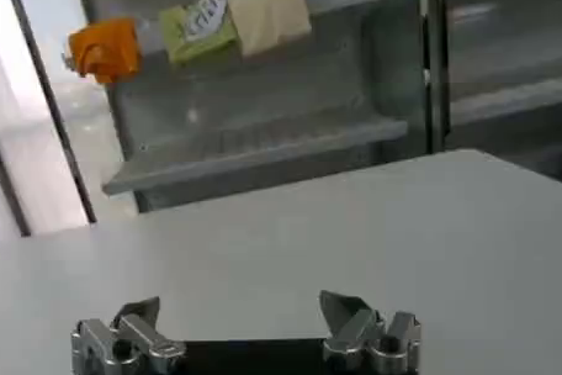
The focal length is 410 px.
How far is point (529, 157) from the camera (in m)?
1.463
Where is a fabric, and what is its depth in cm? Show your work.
Position in the image: (270, 14)
Opposite edges: (235, 25), (305, 6)
Apparent span = √((305 - 235)² + (25 - 6)²) = 73 px
Actual span ≈ 18.6 cm
Depth = focal length · actual span / apparent span = 410 · 18.6 / 73 = 104.5 cm
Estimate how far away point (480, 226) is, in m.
0.404
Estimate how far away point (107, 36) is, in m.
1.080
